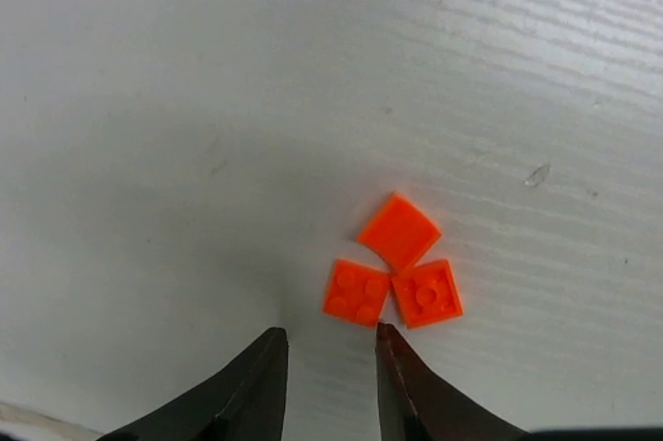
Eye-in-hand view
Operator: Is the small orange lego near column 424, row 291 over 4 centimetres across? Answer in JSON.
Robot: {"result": false}
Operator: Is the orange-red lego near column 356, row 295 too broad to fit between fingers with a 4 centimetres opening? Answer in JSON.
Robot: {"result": false}
